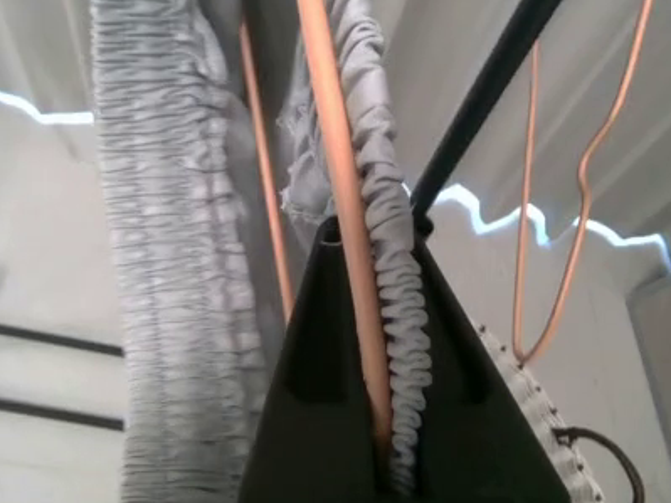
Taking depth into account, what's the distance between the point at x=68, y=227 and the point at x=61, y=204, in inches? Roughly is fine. 3 inches.
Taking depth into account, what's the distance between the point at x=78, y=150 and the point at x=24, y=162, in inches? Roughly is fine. 5 inches.
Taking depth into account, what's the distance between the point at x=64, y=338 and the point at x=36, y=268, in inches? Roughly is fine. 7 inches.
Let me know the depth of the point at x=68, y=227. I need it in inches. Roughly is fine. 48 inches.
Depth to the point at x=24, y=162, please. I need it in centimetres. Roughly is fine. 128 centimetres.
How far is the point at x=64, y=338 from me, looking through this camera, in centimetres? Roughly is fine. 109 centimetres.
